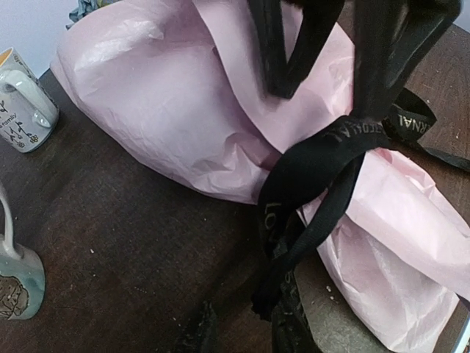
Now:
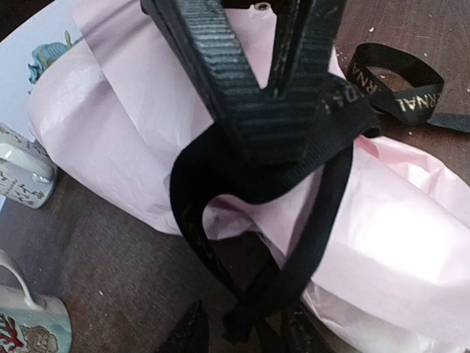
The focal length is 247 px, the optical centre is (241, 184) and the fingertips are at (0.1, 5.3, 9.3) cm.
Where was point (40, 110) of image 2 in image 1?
[79, 46]
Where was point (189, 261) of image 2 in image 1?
[204, 229]
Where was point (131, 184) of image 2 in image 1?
[185, 137]
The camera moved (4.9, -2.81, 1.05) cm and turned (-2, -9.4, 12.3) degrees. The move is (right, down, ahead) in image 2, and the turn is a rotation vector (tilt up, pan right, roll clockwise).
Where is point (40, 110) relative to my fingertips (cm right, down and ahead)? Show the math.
Same point in image 1: (79, 46)
Lens distortion: too large to triangulate
Estimated depth ≈ 16.9 cm
Right of the camera ≈ -18.6 cm
Down from the camera ≈ -6.7 cm
Offset = (right, down, depth) - fingertips = (-18.6, -6.7, 16.9) - (0.1, 5.3, 9.3) = (-18.7, -12.0, 7.6) cm
If I closed now, would that point be between the fingertips? no
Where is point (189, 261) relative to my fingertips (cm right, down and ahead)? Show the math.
Same point in image 1: (204, 229)
Lens distortion: small
With the camera's turn undone = (204, 229) rotated by (2, 9.4, -12.3) degrees = (254, 222)
Parallax in x = 254 - 189 = 65 px
Pixels from centre = 254 - 241 = 13 px
Depth = (focal length · move right - pixels from centre · move ahead) / parallax = (247 · 4.9 - 13 · 1.05) / 65 = (1210.3 - 13.65) / 65 = 1196.65 / 65 = 18.4 cm
Right of the camera ≈ -4.1 cm
Down from the camera ≈ 6.1 cm
Offset = (right, down, depth) - fingertips = (-4.1, 6.1, 18.4) - (0.1, 5.3, 9.3) = (-4.2, 0.8, 9.1) cm
If I closed now, would that point be between the fingertips? no
